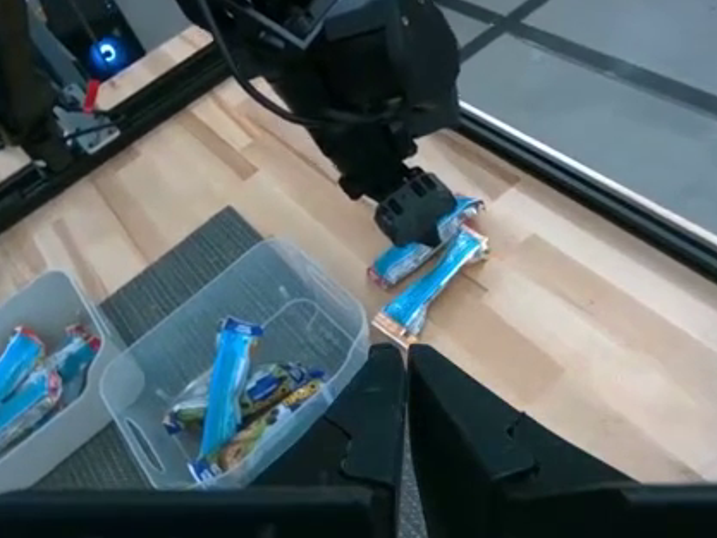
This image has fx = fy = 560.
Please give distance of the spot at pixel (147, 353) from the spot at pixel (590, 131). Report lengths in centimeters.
161.2 cm
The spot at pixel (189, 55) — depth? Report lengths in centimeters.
83.8 cm
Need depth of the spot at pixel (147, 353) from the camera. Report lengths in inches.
19.0 in
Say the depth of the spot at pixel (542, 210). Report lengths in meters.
0.538 m
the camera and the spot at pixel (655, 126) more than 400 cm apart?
no
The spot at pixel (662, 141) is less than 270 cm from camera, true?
yes
